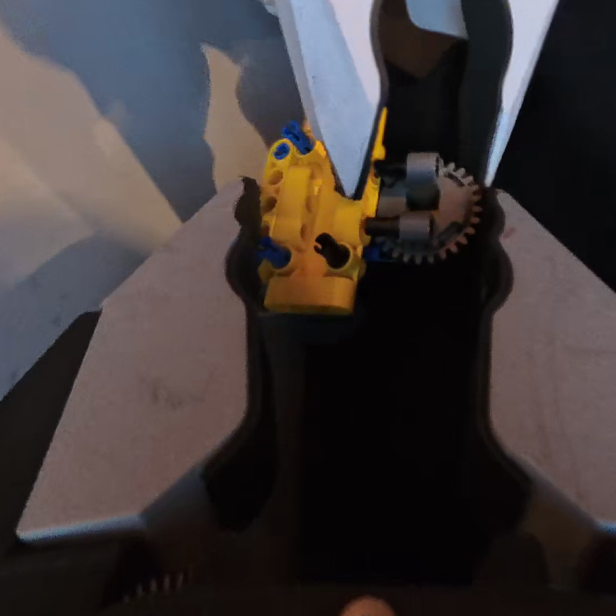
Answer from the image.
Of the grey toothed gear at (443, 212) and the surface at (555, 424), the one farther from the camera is the grey toothed gear at (443, 212).
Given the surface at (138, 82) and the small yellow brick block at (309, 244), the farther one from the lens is the surface at (138, 82).
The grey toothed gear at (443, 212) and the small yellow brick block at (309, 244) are 1.3 inches apart.
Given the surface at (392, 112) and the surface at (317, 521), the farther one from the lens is the surface at (392, 112).
